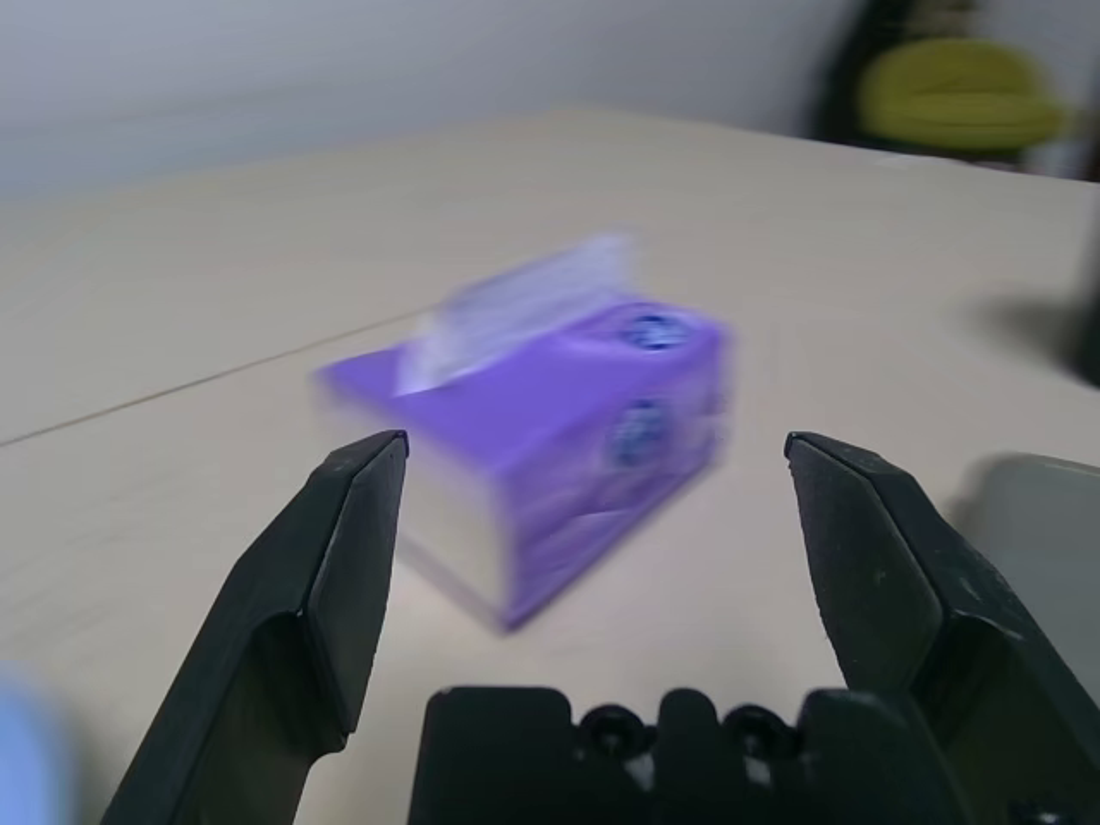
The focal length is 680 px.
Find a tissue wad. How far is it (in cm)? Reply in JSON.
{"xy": [547, 451], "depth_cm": 19.3}
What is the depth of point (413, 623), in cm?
21.9
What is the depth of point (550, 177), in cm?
70.6
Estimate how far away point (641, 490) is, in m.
0.231
